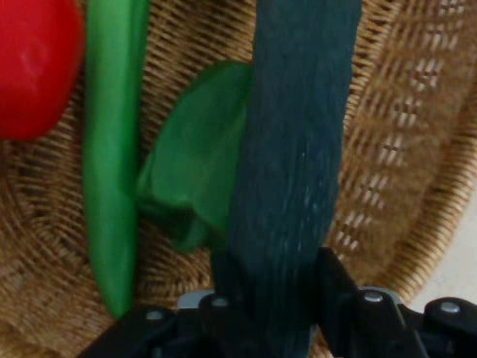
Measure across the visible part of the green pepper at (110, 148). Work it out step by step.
Actual size ≈ 2.7 cm
Opposite edges: (83, 147), (137, 150)
Size in pixels = √((137 - 83)² + (150 - 147)²) = 54 px
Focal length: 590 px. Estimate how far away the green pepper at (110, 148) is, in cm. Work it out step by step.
Depth = focal length × actual size / size in pixels = 590 × 2.7 / 54 = 29.5 cm
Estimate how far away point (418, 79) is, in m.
0.29
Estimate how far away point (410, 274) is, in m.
0.24
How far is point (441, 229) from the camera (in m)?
0.24
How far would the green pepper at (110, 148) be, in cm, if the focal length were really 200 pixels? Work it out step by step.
Depth = focal length × actual size / size in pixels = 200 × 2.7 / 54 = 10.0 cm
